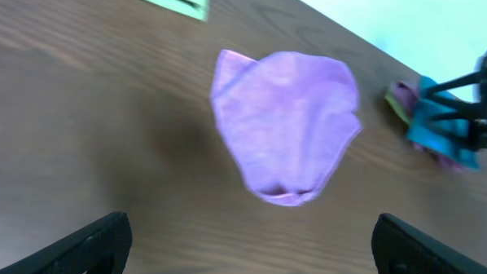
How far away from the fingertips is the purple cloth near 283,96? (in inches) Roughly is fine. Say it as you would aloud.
Thirteen inches.
